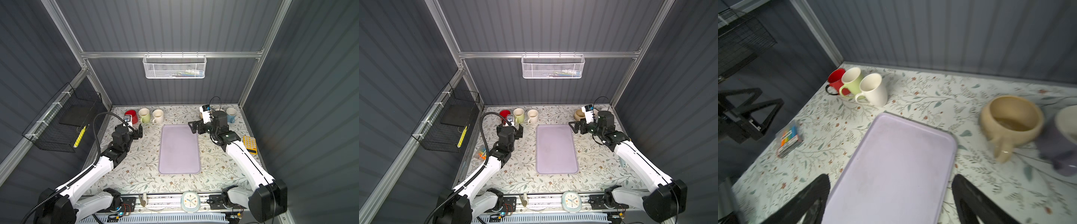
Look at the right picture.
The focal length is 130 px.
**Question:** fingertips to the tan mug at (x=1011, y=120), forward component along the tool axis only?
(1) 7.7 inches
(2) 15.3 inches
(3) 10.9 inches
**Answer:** (1) 7.7 inches

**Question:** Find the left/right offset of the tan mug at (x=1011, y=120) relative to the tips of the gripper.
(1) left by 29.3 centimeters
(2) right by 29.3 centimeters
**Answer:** (2) right by 29.3 centimeters

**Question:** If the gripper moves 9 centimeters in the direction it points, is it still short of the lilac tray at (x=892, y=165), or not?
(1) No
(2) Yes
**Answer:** (2) Yes

